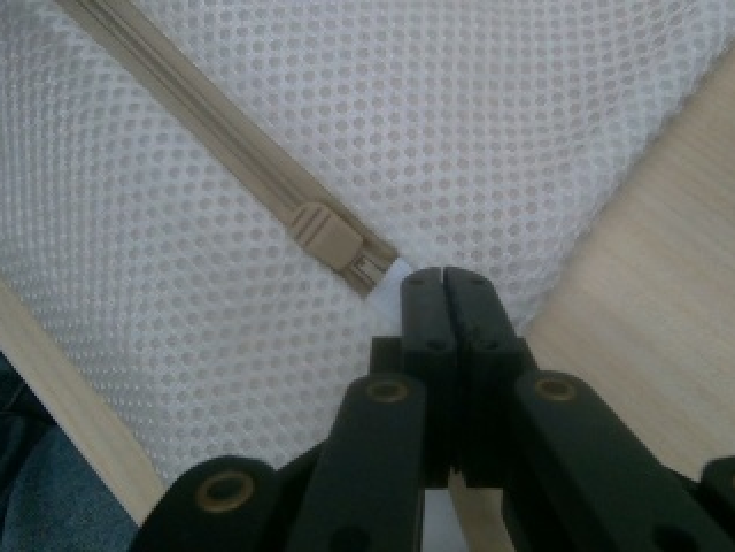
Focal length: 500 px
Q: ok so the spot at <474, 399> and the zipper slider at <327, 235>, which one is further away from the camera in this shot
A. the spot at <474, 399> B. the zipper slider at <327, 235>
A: B.
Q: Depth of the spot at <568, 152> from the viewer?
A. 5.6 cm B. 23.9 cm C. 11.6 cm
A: C.
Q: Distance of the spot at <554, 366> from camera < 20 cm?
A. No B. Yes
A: B.
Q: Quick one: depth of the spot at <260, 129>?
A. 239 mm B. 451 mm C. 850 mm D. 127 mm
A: D.
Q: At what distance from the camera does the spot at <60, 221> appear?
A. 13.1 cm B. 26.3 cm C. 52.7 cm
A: A.
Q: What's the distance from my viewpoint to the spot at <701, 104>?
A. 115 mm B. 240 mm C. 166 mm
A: A.
